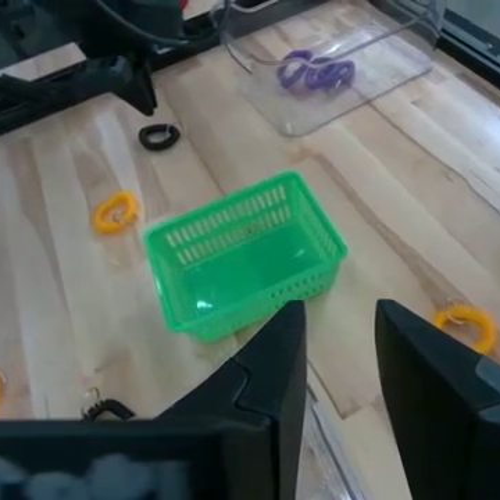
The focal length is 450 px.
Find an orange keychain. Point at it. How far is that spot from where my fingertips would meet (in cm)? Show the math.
Where the fingertips would meet: at (350, 323), depth ≈ 10.9 cm
Orange keychain: at (111, 221), depth ≈ 49.2 cm
Ahead = object depth - fingertip depth = 49.2 - 10.9 = 38.3 cm
Right of the fingertips ≈ -22.3 cm
Down from the fingertips ≈ -4.6 cm
Distance = sqrt(ahead^2 + right^2 + down^2) = sqrt(38.3^2 + (-22.3)^2 + (-4.6)^2) = 44.6 cm
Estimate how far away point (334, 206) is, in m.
0.467
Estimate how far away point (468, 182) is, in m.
0.461
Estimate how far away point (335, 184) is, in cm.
48.4
